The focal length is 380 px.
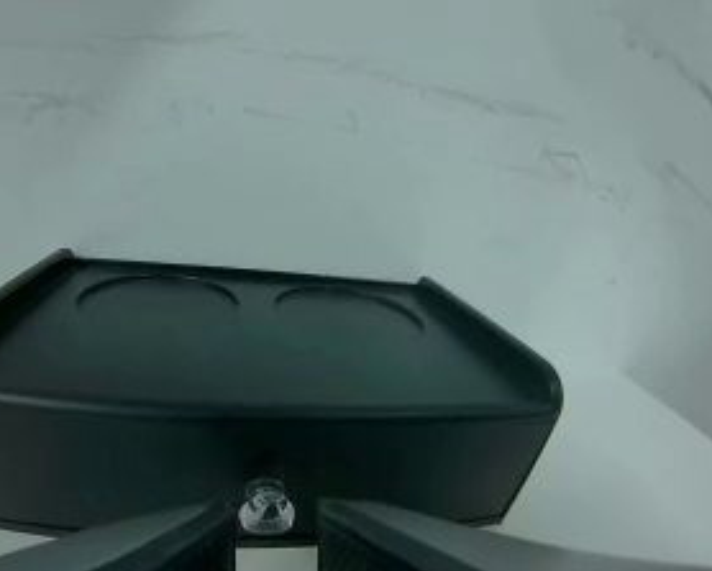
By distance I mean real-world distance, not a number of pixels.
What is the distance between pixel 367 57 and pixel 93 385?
23.6 centimetres

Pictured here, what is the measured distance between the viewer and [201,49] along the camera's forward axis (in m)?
0.199

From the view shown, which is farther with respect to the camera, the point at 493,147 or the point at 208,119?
the point at 493,147

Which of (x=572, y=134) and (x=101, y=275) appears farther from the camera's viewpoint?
(x=572, y=134)

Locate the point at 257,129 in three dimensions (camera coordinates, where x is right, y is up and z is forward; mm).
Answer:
(-57, 96, 223)

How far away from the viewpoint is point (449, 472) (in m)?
0.152

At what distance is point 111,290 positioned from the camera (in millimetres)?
186

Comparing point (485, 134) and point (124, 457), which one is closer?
point (124, 457)

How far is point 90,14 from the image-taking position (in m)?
0.170

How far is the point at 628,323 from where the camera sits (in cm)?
38.6

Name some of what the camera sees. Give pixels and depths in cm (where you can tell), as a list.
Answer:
- small shiny knob [265, 508]
- black box [231, 349]: 15.7 cm

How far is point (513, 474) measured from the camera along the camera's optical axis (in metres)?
0.164

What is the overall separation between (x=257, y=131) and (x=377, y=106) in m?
0.079

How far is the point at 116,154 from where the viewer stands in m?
0.200

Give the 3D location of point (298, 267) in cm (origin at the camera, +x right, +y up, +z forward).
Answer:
(-3.8, 1.2, 25.8)

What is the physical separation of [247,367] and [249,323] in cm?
4.2

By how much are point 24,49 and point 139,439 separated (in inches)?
9.38

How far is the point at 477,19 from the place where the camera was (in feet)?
0.797
